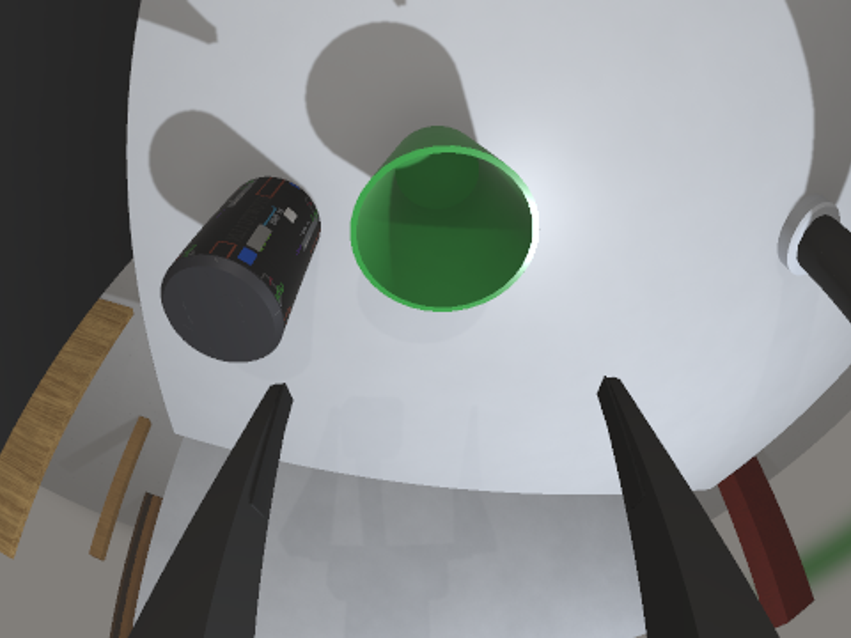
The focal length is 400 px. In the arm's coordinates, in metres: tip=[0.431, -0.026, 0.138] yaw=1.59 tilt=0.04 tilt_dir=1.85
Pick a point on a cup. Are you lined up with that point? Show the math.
Cup: pixel (444, 224)
Going straight down, the gripper lands at: (428, 170)
Offset right in the image ≈ 0.008 m
Offset up in the image ≈ -0.031 m
Image right, in the arm's axes = (cos(yaw), sin(yaw)) = (cos(1.59), sin(1.59)) = (-0.019, 1.000)
Image up, in the arm's axes = (-sin(yaw), cos(yaw)) = (-1.000, -0.019)
Move = offset right × image right + offset up × image up = 0.008 × (-0.019, 1.000) + (-0.031) × (-1.000, -0.019) = (0.031, 0.009) m
New position = tip + move = (0.431, -0.026) + (0.031, 0.009) = (0.462, -0.017) m
Length of the move = √(0.031² + 0.009²) = 0.032 m
Lined up (within 0.02 m)? 0.032 ≥ 0.02, so no
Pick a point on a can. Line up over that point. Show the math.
Can: pixel (243, 272)
Going straight down, the gripper lands at: (428, 170)
Offset right in the image ≈ -0.090 m
Offset up in the image ≈ -0.004 m
Image right, in the arm's axes = (cos(yaw), sin(yaw)) = (cos(1.59), sin(1.59)) = (-0.019, 1.000)
Image up, in the arm's axes = (-sin(yaw), cos(yaw)) = (-1.000, -0.019)
Move = offset right × image right + offset up × image up = -0.090 × (-0.019, 1.000) + (-0.004) × (-1.000, -0.019) = (0.006, -0.090) m
New position = tip + move = (0.431, -0.026) + (0.006, -0.090) = (0.437, -0.116) m
Length of the move = √(0.006² + (-0.090)²) = 0.090 m
Lined up before the move (within 0.02 m)? 0.090 ≥ 0.02, so no
